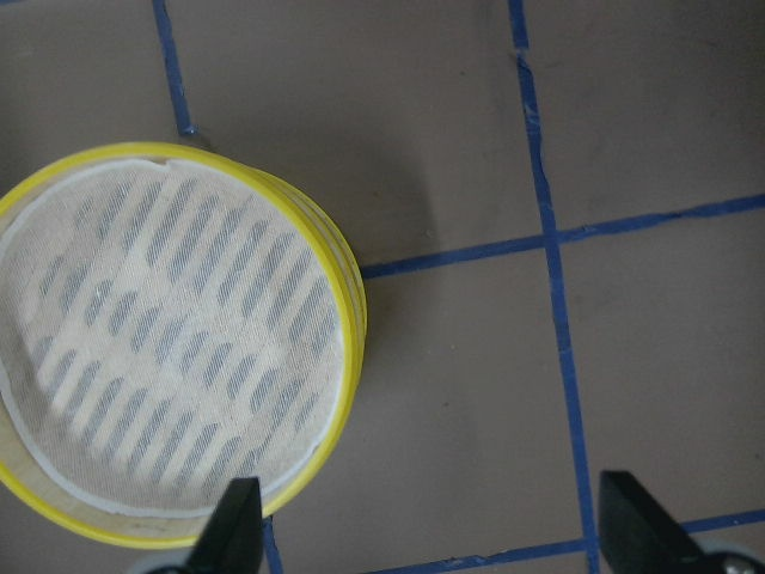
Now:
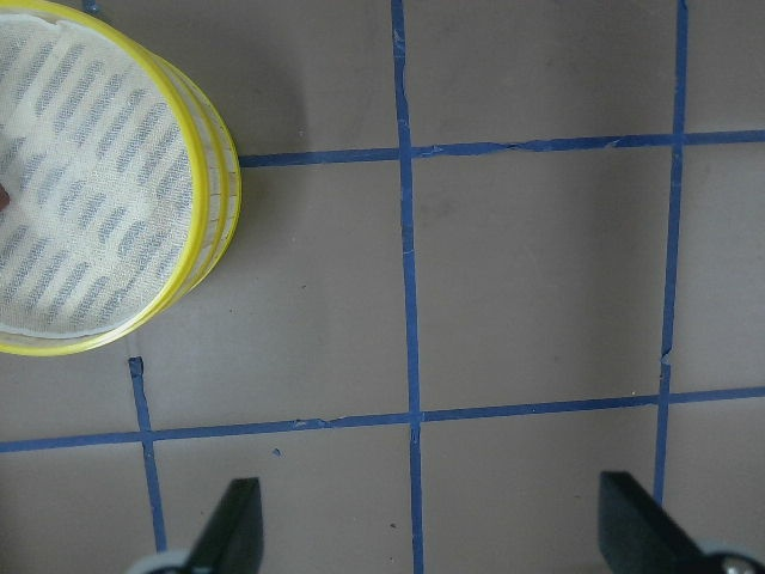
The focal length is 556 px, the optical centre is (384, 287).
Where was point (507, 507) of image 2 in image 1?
out of view
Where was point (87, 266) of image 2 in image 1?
[217, 427]
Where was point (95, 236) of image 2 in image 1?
[222, 392]
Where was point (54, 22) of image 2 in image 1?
[163, 162]
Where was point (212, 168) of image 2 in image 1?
[354, 303]
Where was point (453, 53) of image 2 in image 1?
[596, 119]
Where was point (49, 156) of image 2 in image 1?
[166, 308]
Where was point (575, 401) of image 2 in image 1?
out of view
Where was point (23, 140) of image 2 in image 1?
[135, 295]
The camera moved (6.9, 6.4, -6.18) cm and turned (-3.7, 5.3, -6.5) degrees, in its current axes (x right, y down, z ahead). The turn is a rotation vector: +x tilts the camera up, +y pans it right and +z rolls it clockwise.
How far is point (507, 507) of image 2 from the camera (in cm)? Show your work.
In image 1: out of view, so can't triangulate
Depth ≈ 54.0 cm
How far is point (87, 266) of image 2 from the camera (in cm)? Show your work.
In image 1: (217, 427)
Lens distortion: small
With the camera's turn undone = (217, 427) rotated by (3.7, -5.3, 6.5) degrees = (149, 370)
Disparity in y = 370 - 266 = 104 px
Pixels from centre = 370 - 287 = 83 px
Depth = (focal length · move down - pixels from centre · move ahead) / disparity = (556 · 6.4 - 83 · (-6.18)) / 104 = (3558.4 - (-512.94)) / 104 = 4071.34 / 104 = 39.1 cm
